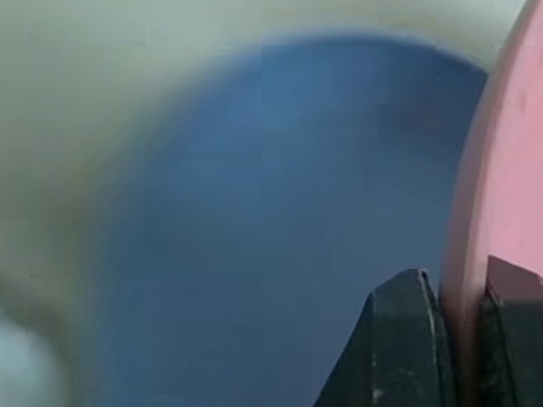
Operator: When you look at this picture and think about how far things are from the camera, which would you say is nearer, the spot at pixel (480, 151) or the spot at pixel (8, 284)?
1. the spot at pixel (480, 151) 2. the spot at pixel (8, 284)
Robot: 1. the spot at pixel (480, 151)
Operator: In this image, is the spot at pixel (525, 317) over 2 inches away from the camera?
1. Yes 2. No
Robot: 1. Yes
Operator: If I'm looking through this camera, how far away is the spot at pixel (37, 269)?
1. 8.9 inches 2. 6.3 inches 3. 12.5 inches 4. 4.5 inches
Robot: 2. 6.3 inches
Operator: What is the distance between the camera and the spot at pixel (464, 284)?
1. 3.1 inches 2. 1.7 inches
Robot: 1. 3.1 inches
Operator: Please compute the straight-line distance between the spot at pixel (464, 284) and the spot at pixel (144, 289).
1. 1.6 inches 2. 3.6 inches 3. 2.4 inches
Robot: 2. 3.6 inches
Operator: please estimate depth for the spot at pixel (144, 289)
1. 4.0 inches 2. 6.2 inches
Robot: 2. 6.2 inches
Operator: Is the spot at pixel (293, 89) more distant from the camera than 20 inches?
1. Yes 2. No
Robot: 2. No
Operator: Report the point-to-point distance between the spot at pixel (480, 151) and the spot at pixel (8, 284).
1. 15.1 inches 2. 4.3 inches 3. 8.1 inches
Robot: 2. 4.3 inches
